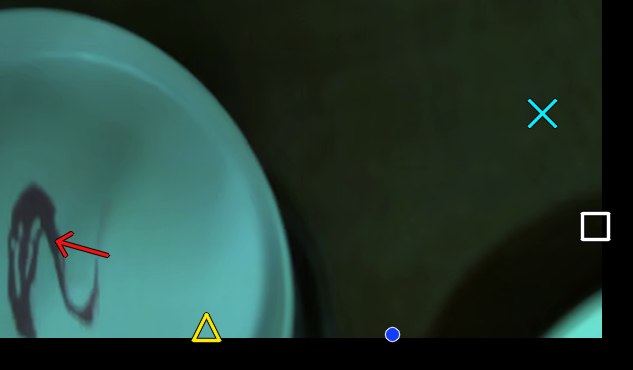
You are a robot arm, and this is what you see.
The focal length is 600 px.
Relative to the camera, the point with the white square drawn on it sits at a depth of 20 centimetres.
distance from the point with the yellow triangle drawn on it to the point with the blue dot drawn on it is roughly 7 centimetres
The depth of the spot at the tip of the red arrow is 23 centimetres.
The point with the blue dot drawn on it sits 22 centimetres from the camera.
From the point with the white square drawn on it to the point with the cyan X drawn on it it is 4 centimetres.
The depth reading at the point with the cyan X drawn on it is 21 centimetres.
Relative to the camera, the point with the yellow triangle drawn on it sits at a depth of 21 centimetres.
